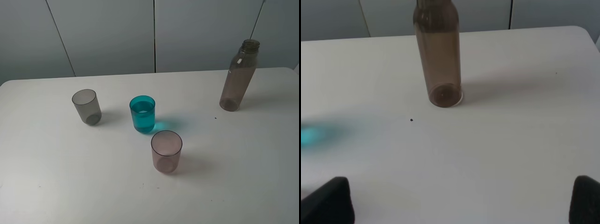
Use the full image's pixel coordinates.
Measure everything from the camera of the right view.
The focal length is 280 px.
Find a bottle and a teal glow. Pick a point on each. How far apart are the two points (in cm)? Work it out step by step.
Bottle: at (437, 56), depth: about 40.5 cm
Teal glow: at (313, 135), depth: about 47.8 cm
Offset in the image plane: about 24.4 cm
Depth offset = 47.8 - 40.5 = 7.3 cm
Total distance = sqrt(offset in the image plane^2 + depth offset^2) = sqrt(24.4^2 + 7.3^2) = 25.5 cm
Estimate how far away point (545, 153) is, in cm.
41.6
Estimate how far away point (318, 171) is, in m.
0.429
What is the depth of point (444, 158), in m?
0.424
